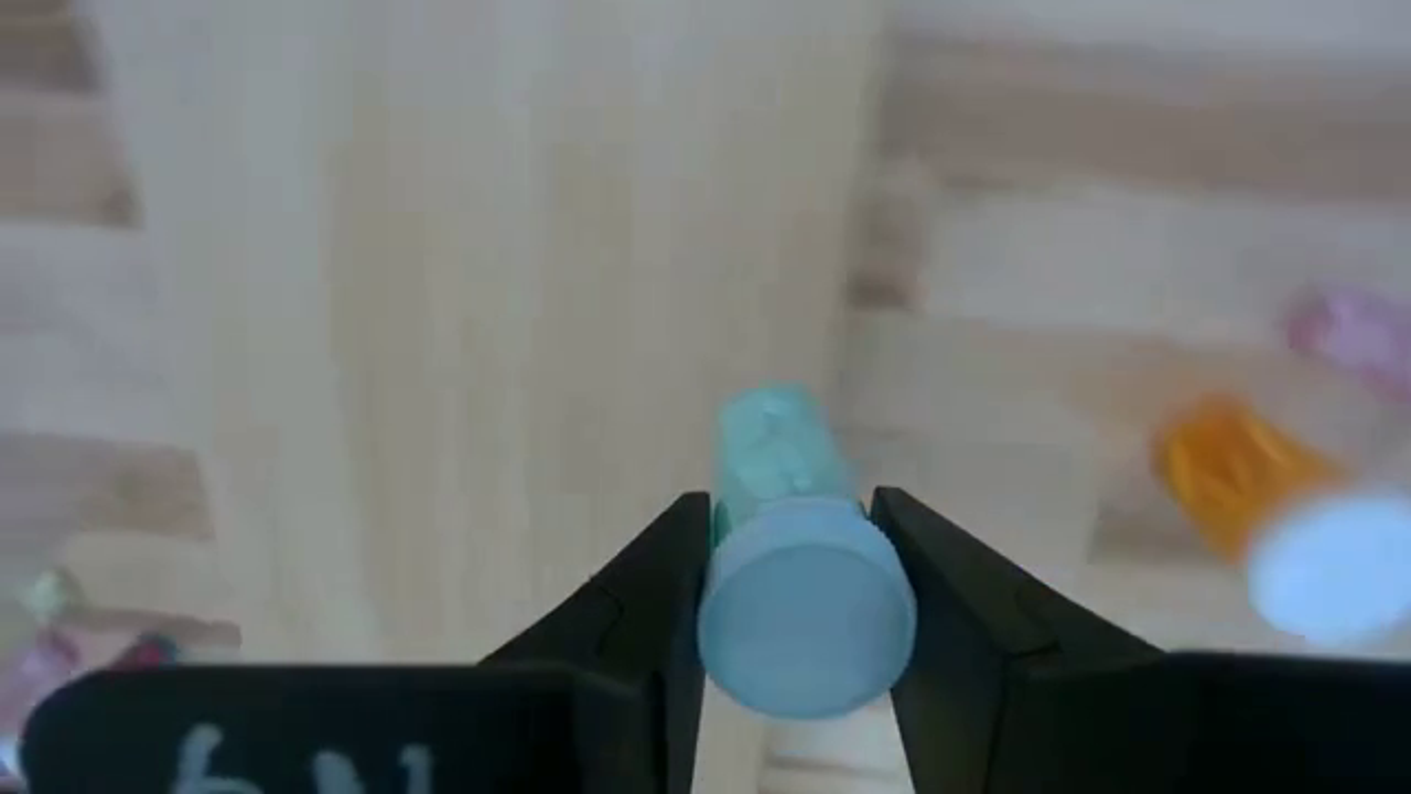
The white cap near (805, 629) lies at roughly 8.1cm from the camera.
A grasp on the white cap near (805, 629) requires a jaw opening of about 2.4cm.
